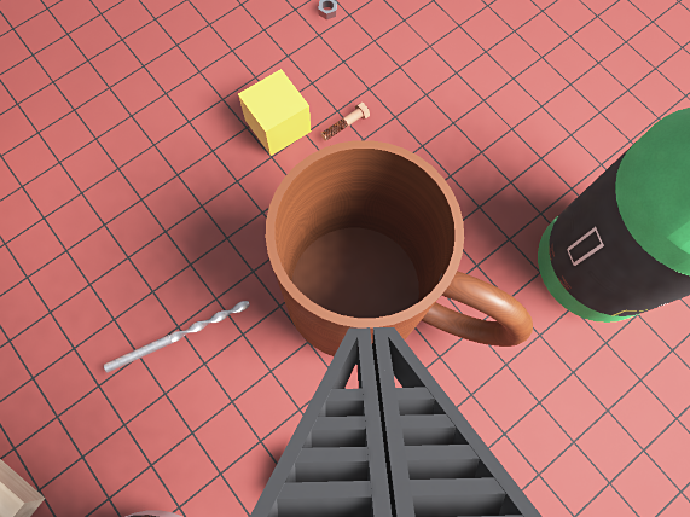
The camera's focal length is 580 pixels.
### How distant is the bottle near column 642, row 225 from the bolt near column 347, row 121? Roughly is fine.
15 cm.

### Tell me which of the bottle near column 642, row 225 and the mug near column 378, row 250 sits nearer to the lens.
The bottle.

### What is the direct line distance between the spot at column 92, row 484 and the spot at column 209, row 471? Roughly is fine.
5 cm.

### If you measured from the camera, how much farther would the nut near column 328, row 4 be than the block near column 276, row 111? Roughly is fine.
4 cm.

